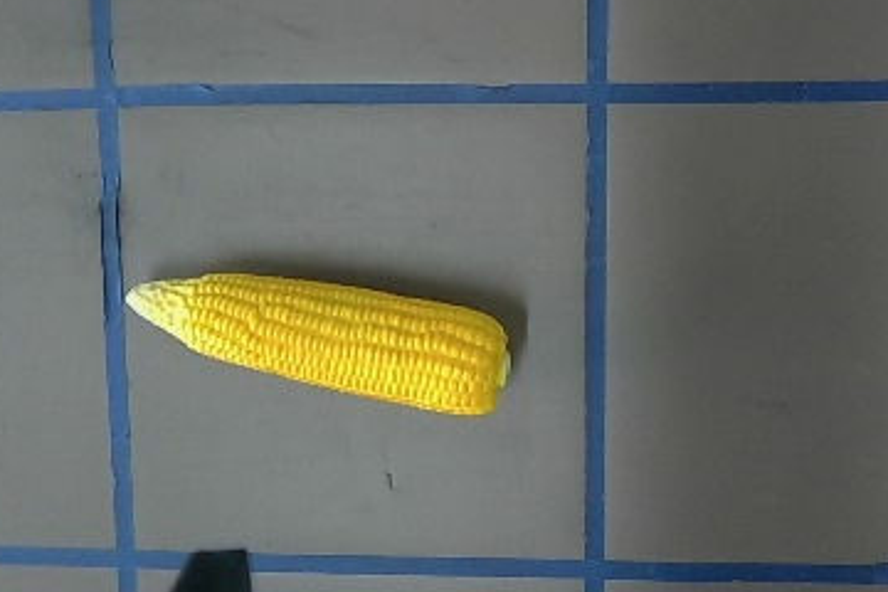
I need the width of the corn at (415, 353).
4.5 centimeters
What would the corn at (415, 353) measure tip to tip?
18.4 centimeters
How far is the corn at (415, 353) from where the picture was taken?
51.6 centimeters
